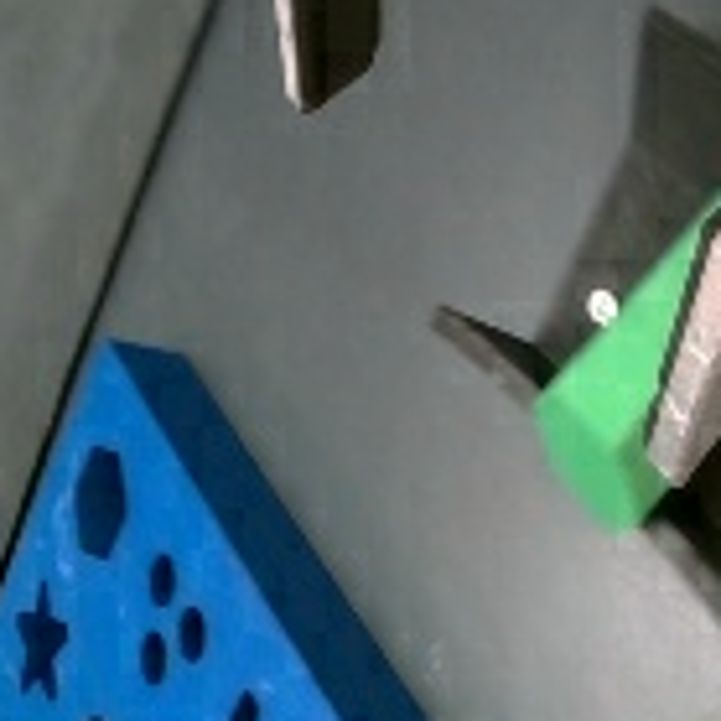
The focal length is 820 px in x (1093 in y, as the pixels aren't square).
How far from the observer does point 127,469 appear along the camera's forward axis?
396mm

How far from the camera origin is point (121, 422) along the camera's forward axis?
0.401m

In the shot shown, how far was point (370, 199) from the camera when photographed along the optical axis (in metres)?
0.385

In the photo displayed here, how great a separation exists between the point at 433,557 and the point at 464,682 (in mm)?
41

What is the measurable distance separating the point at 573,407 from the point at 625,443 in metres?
0.016

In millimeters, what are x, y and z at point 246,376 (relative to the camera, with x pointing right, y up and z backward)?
(-58, -6, -425)

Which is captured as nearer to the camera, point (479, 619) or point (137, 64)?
point (479, 619)

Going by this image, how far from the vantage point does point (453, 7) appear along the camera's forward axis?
36.6 centimetres

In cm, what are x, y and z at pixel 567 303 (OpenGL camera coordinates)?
(8.1, 1.7, -31.1)

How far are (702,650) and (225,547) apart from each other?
194mm

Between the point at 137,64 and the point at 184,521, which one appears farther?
the point at 137,64

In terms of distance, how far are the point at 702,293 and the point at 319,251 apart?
305 millimetres

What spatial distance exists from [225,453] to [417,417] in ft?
0.338

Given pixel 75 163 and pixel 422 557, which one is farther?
pixel 75 163

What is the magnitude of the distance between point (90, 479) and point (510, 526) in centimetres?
22.0

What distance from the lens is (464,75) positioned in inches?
14.16

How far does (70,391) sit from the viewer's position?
514 mm

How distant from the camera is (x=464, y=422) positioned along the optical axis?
0.343m

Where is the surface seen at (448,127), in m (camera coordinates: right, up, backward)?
(0.040, 0.078, -0.362)

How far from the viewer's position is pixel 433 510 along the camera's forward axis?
34.8cm

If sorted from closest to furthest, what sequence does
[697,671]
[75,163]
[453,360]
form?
[697,671] < [453,360] < [75,163]

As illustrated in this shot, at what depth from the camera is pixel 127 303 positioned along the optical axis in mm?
489

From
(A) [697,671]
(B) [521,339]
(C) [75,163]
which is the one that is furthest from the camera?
(C) [75,163]
